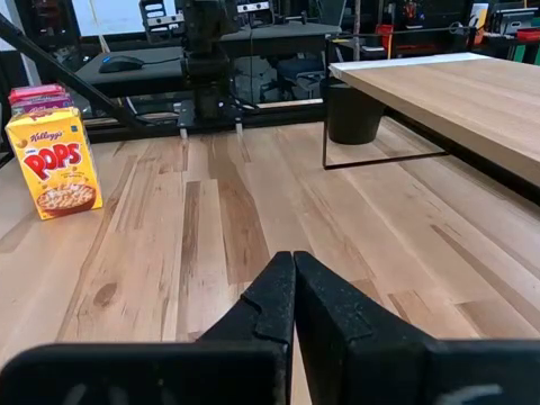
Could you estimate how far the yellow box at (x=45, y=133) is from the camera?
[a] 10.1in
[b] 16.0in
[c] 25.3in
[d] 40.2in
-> b
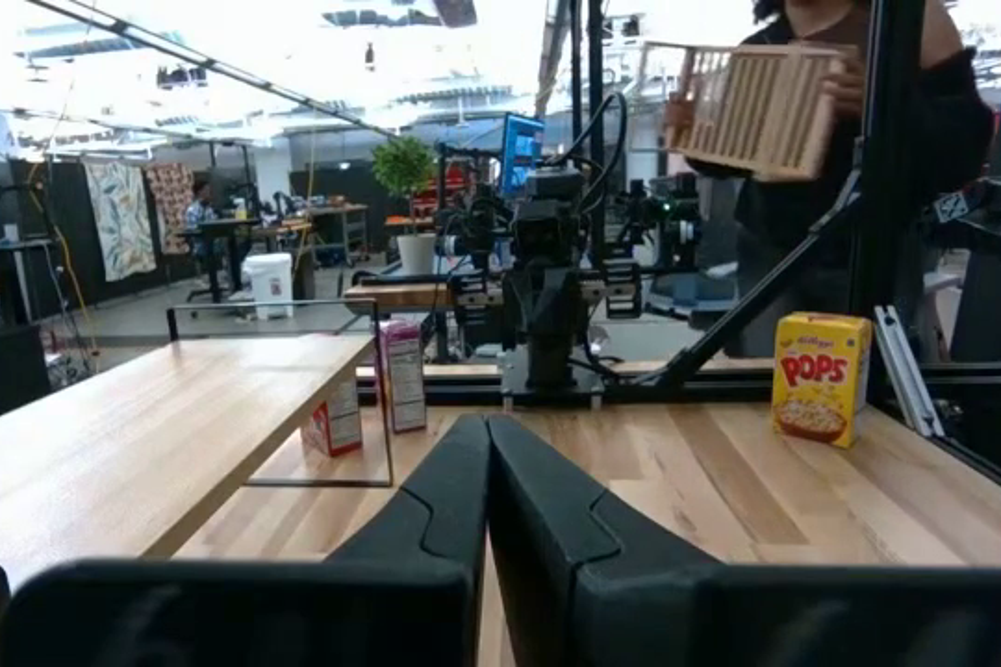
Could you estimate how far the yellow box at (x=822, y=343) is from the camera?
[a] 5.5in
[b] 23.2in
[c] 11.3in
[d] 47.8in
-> b
